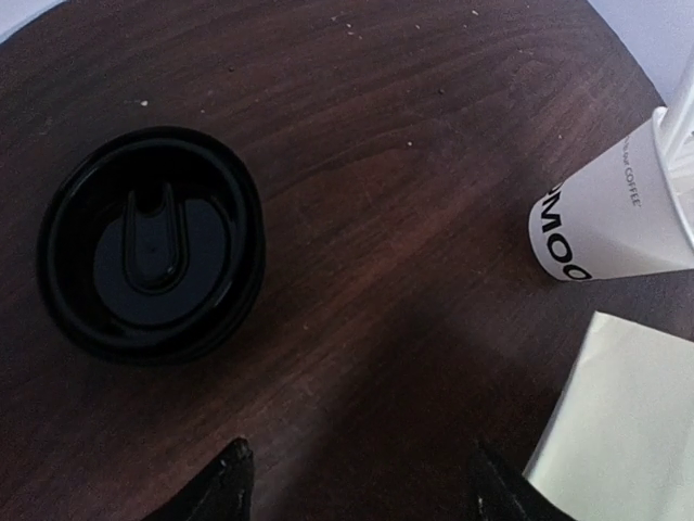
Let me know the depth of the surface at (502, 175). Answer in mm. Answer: 223 millimeters
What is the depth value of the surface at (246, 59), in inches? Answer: 7.3 inches
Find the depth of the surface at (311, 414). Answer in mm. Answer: 160 millimeters
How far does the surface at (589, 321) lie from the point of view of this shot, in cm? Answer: 22.5 centimeters
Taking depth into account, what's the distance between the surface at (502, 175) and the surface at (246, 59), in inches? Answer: 7.0 inches
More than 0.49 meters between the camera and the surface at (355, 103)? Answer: Nope
